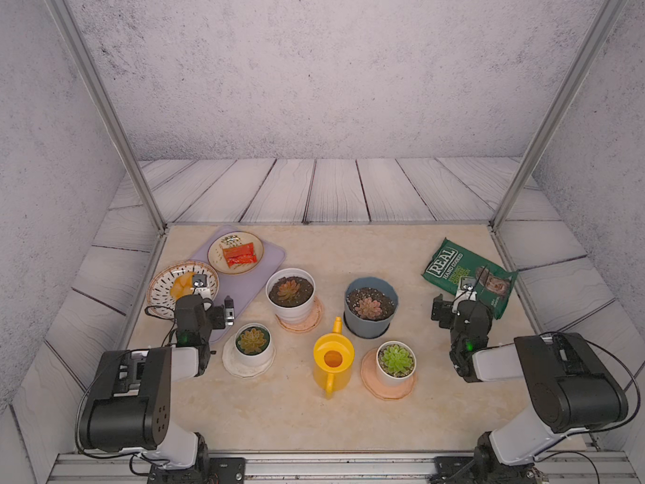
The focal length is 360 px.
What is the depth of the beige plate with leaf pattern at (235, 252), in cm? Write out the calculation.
Real size ≈ 18.4 cm
Edges: (206, 252), (264, 252)
Apparent size = 264 - 206 = 58 px
Depth = focal length × real size / apparent size = 360 × 18.4 / 58 = 114.2 cm
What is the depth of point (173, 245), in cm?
119.9
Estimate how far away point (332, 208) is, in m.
1.225
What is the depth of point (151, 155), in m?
1.067
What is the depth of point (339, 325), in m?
0.878
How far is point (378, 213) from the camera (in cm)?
124.1
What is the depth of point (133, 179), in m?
1.092
